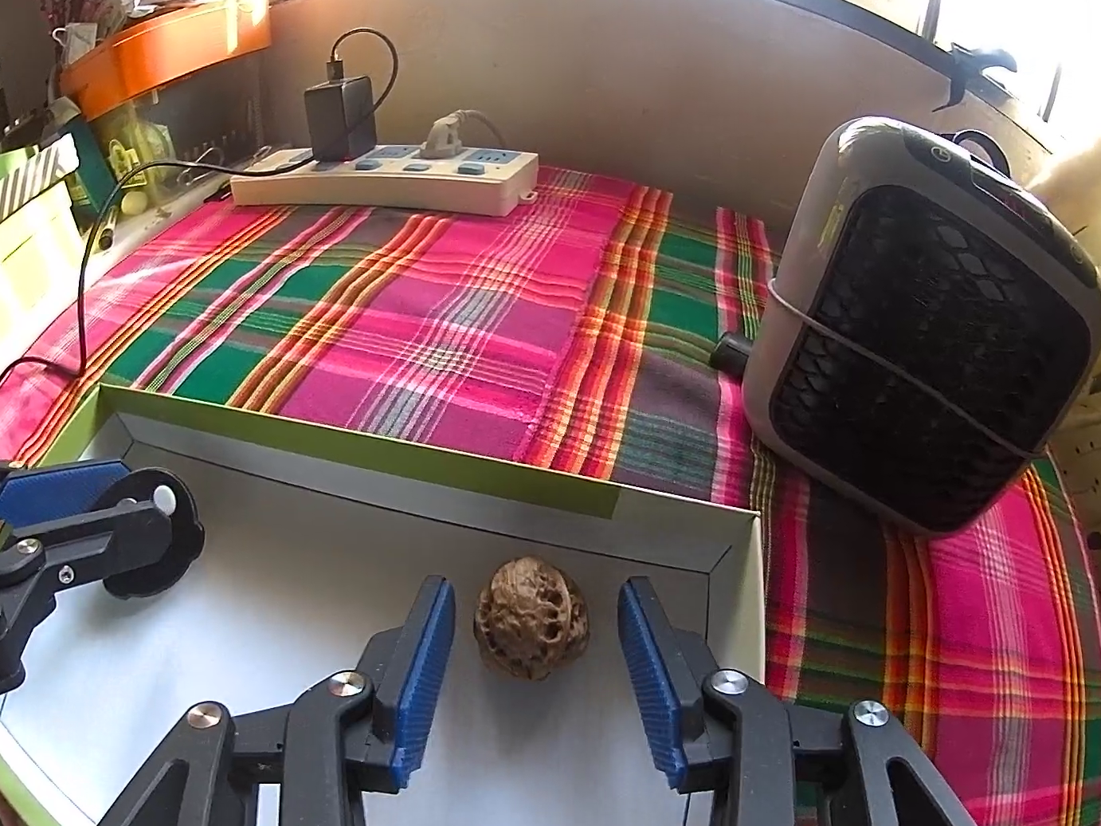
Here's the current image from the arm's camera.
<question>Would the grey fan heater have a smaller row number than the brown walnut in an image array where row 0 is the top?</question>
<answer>yes</answer>
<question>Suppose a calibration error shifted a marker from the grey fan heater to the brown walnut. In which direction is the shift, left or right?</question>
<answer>left</answer>
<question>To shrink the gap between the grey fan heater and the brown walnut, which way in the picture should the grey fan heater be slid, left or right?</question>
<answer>left</answer>
